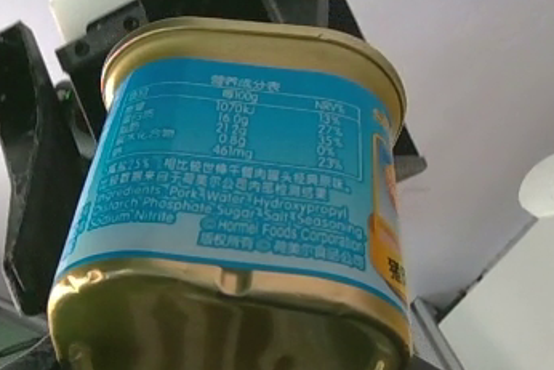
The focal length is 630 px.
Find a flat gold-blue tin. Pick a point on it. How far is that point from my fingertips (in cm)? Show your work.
Where the fingertips would meet: at (219, 312), depth ≈ 14.9 cm
Flat gold-blue tin: at (239, 178), depth ≈ 8.8 cm
Forward = object depth - fingertip depth = 8.8 - 14.9 = -6.1 cm
Right of the fingertips ≈ 0.4 cm
Down from the fingertips ≈ -2.6 cm
Distance = √(forward² + right² + down²) = √((-6.1)² + 0.4² + (-2.6)²) = 6.6 cm
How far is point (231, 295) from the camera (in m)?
0.080
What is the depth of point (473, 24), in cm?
71.0
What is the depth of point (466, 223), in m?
0.840
